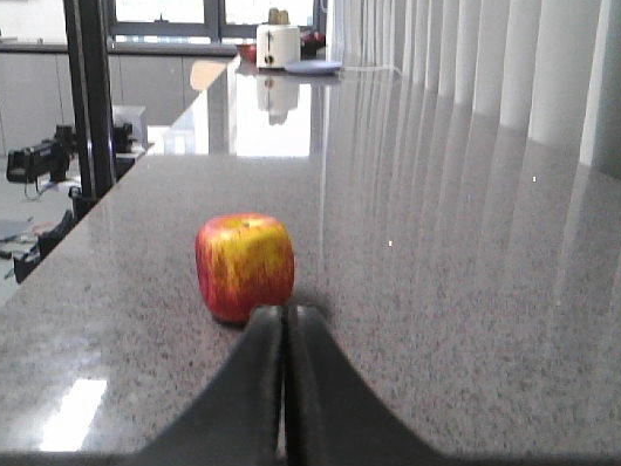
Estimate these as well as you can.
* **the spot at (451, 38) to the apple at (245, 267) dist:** 1201 mm.
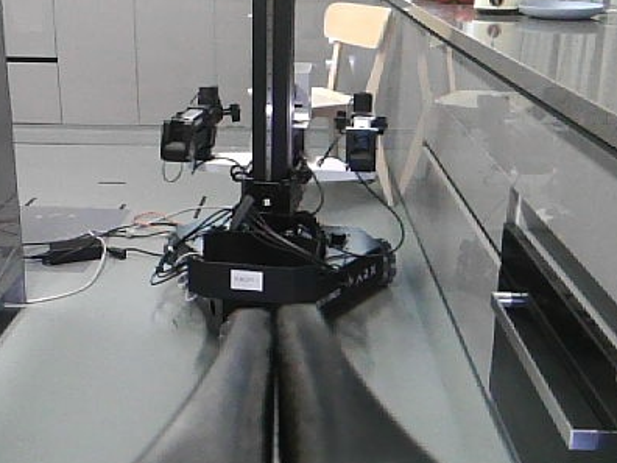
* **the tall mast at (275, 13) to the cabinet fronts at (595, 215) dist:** 1127 mm.
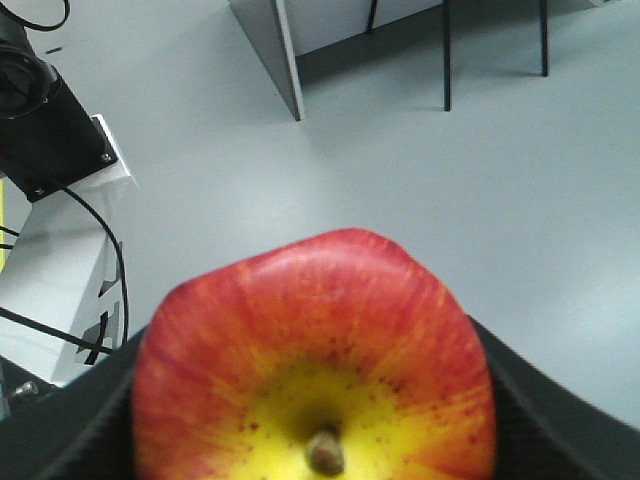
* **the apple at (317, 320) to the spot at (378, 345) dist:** 12 mm.
